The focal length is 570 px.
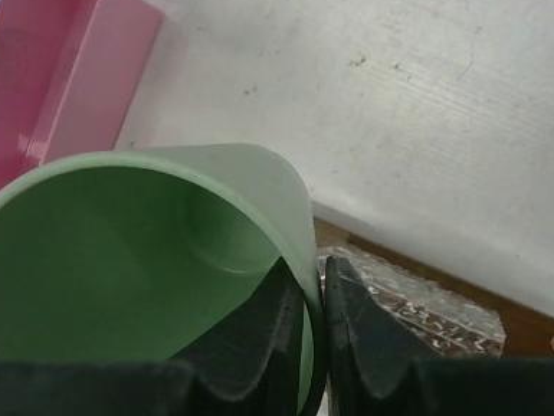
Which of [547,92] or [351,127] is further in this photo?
[351,127]

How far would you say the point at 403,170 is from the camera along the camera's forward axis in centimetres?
37.3

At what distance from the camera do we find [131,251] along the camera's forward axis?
0.20 meters

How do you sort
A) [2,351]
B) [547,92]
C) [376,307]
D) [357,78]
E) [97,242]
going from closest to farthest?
[376,307], [2,351], [97,242], [547,92], [357,78]

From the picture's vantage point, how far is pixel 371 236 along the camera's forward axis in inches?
14.97

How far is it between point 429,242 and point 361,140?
8.2 cm

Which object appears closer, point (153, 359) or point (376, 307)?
point (376, 307)

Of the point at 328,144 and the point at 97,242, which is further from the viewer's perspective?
the point at 328,144

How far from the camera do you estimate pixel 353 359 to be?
0.259 ft

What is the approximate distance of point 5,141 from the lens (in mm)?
436

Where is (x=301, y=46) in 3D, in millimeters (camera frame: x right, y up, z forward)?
(17, 112, 392)

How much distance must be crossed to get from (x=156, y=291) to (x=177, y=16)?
27.9 centimetres

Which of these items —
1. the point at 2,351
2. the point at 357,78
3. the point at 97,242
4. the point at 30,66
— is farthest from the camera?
the point at 30,66

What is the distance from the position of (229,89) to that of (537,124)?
0.694 feet

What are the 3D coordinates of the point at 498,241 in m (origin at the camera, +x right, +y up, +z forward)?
(0.143, -0.021, 0.355)

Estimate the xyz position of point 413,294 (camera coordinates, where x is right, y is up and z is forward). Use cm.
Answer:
(6.8, -4.3, 27.7)

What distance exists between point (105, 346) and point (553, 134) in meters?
0.29

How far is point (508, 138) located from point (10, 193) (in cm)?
30.7

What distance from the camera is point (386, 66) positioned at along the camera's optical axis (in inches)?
14.74

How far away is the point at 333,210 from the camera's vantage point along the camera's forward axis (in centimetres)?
38.8

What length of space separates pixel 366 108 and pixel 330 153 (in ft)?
0.13

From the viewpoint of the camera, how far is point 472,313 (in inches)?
11.30

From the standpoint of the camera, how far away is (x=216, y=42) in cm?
41.2
